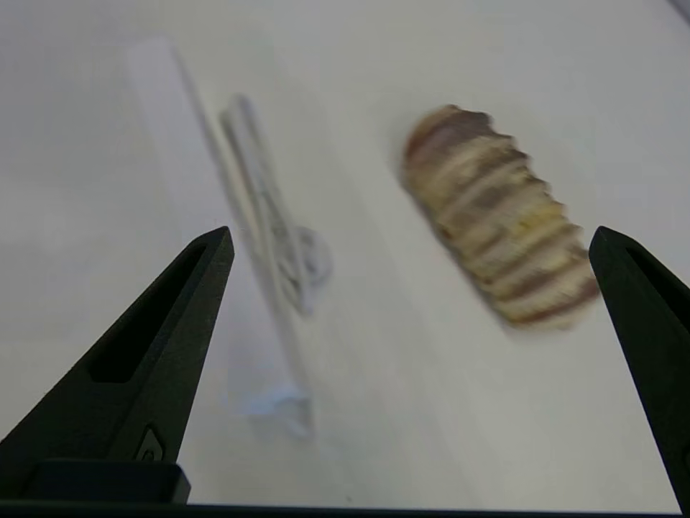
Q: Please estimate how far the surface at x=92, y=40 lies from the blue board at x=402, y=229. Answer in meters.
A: I can't find the blue board in this picture.
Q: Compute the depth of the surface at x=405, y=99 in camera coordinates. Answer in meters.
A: About 0.349 m.
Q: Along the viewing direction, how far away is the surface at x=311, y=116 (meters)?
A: Around 0.340 m.
